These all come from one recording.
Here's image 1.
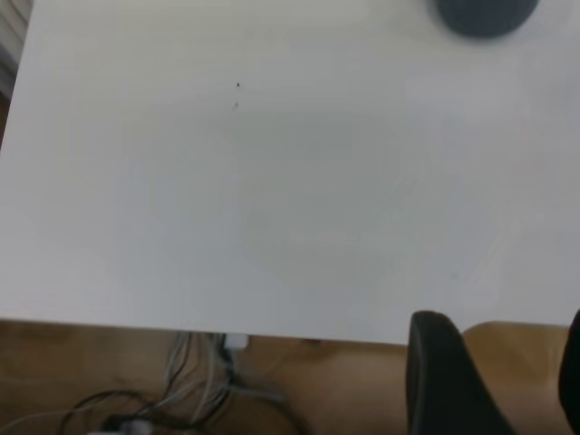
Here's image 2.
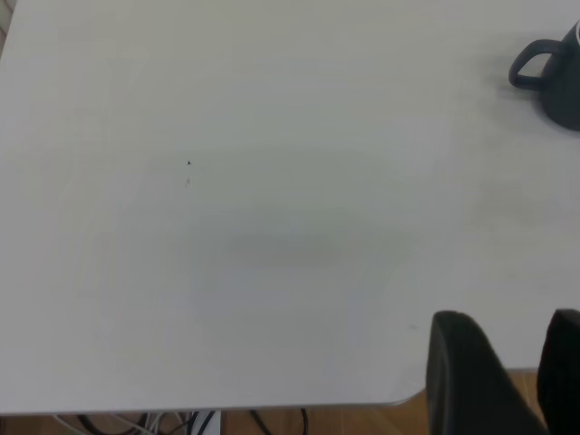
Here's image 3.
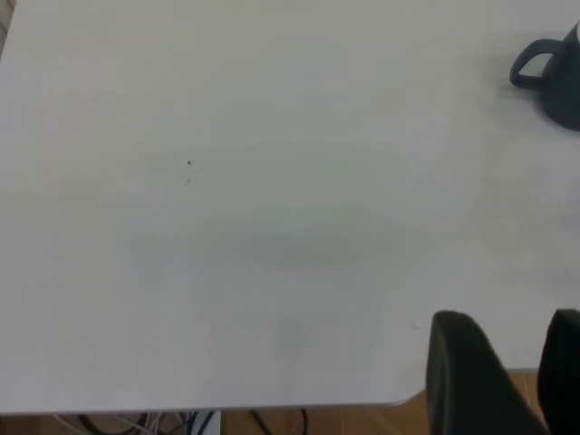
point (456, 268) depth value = 50.0 cm.
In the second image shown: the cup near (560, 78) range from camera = 52.6 cm.
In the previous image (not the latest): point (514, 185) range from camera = 53.4 cm.
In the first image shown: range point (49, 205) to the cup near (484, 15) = 44.5 cm.
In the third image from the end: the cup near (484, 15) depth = 52.9 cm.
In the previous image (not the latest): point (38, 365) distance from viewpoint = 47.7 cm.
